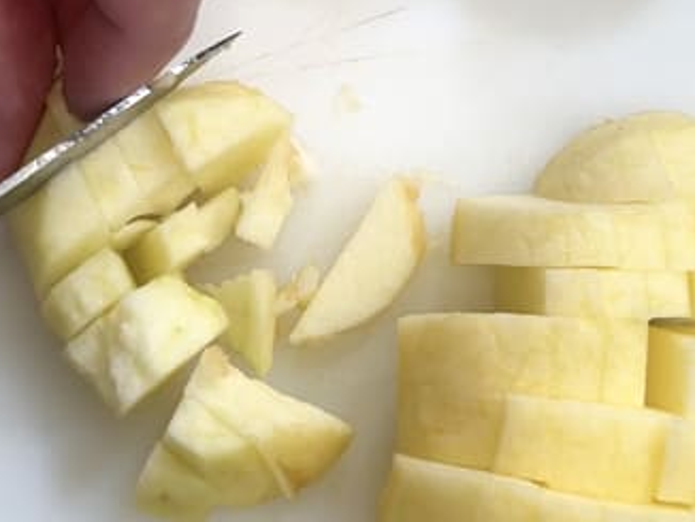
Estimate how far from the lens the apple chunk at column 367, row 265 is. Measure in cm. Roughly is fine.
Looks like 46 cm.
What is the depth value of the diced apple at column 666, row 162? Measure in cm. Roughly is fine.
Looks like 45 cm.
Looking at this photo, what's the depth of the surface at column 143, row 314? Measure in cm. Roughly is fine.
44 cm, roughly.
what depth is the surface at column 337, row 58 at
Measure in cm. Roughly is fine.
49 cm, roughly.
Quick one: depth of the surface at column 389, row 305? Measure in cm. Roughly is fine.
I'd estimate 46 cm.
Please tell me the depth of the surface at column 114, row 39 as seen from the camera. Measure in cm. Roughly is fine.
About 43 cm from the camera.
